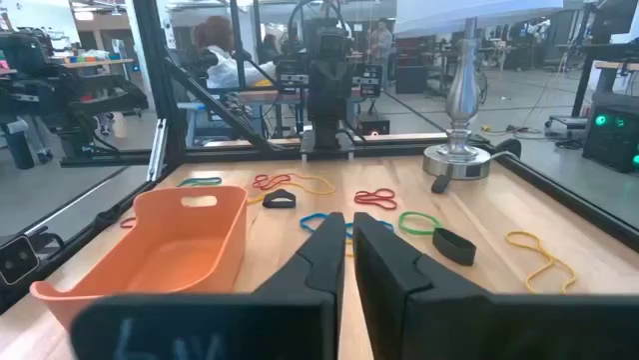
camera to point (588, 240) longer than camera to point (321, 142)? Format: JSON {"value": false}
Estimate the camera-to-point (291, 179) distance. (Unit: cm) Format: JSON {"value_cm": 66.3}
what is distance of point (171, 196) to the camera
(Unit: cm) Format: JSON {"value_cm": 42.1}
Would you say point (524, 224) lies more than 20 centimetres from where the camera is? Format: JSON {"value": true}
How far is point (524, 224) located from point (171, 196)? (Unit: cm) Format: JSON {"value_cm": 49.6}
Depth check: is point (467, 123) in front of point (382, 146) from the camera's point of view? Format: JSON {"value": true}
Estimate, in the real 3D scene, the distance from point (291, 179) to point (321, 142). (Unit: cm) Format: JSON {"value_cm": 14.9}
